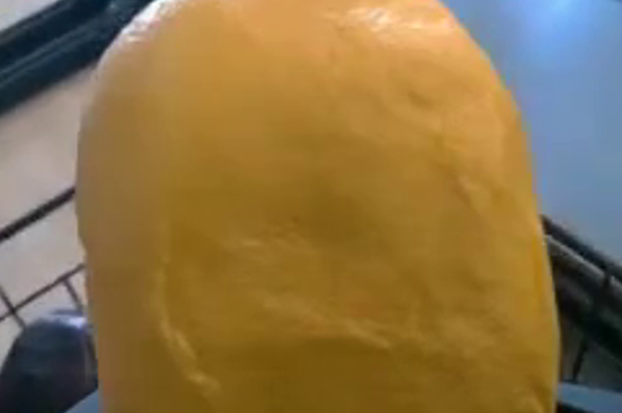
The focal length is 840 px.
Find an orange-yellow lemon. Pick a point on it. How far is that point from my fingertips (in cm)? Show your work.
Where the fingertips would meet: pixel (318, 410), depth ≈ 10.9 cm
Orange-yellow lemon: pixel (316, 267), depth ≈ 7.7 cm
Ahead = object depth - fingertip depth = 7.7 - 10.9 = -3.2 cm
Right of the fingertips ≈ -0.3 cm
Down from the fingertips ≈ -1.9 cm
Distance = √(ahead² + right² + down²) = √((-3.2)² + (-0.3)² + (-1.9)²) = 3.7 cm
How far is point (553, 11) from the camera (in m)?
1.961
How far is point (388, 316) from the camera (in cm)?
7.7
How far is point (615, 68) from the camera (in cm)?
178.5
